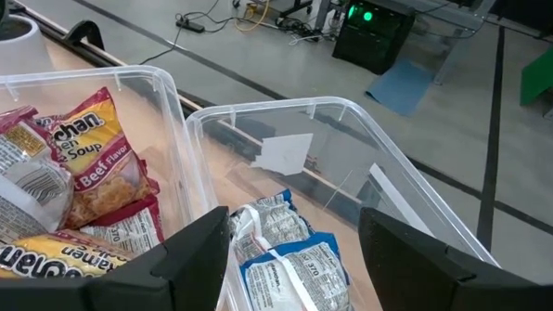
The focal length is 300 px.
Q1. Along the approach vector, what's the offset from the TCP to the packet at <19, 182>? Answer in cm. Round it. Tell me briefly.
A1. 9 cm or so.

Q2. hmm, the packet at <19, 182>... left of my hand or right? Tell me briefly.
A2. Left!

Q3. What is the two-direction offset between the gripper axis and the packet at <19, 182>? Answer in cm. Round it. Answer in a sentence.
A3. The gripper should go 18 cm to the left and 2 cm down.

